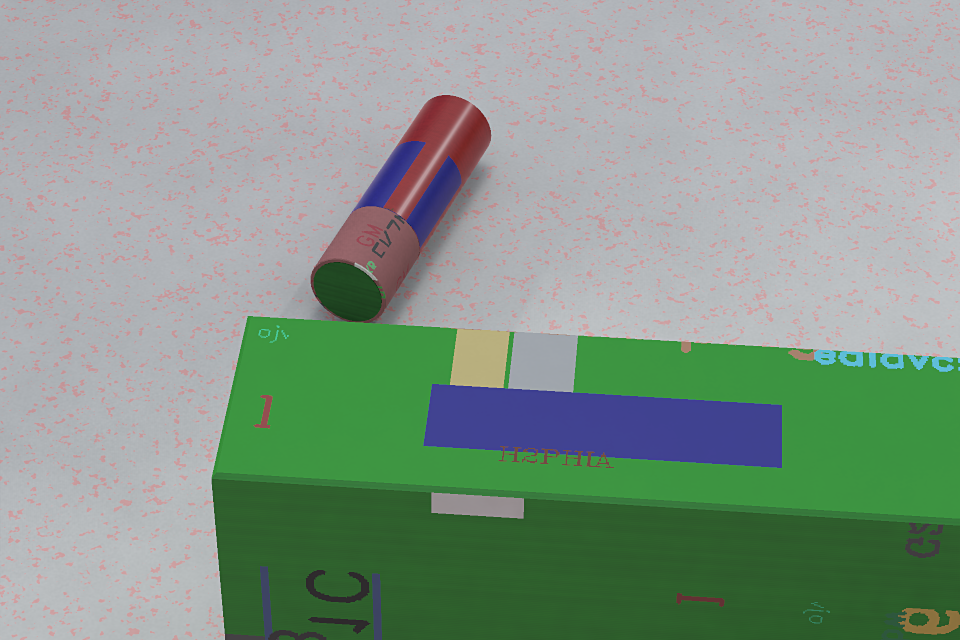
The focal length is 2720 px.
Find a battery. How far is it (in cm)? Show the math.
Pixel: (401, 210)
Edges: (369, 187), (434, 230)
Span in the image = √((434 − 369)² + (230 − 187)²) = 78 px
True span ≈ 1.8 cm
Depth = focal length × true span ÷ span in the image = 2720 × 1.8 ÷ 78 = 62.8 cm
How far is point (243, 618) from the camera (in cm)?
47.5
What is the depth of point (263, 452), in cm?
45.6
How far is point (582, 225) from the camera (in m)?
0.635
